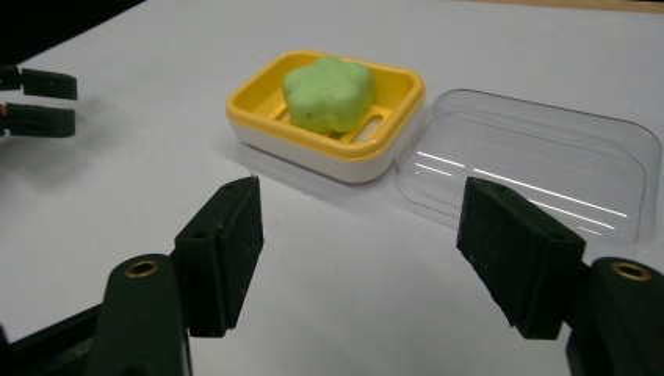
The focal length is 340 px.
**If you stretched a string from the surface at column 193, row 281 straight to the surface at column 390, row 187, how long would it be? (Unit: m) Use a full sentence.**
The surface at column 390, row 187 lies at a distance from the surface at column 193, row 281 of about 0.166 meters.

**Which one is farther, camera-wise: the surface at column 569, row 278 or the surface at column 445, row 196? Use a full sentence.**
In terms of distance to the camera, between the surface at column 569, row 278 and the surface at column 445, row 196 the larger belongs to the surface at column 445, row 196.

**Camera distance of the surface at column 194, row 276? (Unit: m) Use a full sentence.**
The depth of the surface at column 194, row 276 is 0.070 meters.

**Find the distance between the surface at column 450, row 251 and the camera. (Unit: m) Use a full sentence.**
The depth of the surface at column 450, row 251 is 0.186 meters.

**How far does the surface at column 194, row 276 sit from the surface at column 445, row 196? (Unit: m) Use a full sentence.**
The estimated distance from the surface at column 194, row 276 to the surface at column 445, row 196 is 0.171 meters.

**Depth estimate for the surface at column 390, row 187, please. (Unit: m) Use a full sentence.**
The surface at column 390, row 187 has a depth from the camera of 0.221 meters.

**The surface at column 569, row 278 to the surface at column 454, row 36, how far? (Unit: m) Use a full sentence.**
The surface at column 569, row 278 and the surface at column 454, row 36 sit about 0.324 meters from each other.

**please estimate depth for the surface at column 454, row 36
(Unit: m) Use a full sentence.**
Looking through the camera, the surface at column 454, row 36 is about 0.336 meters away.

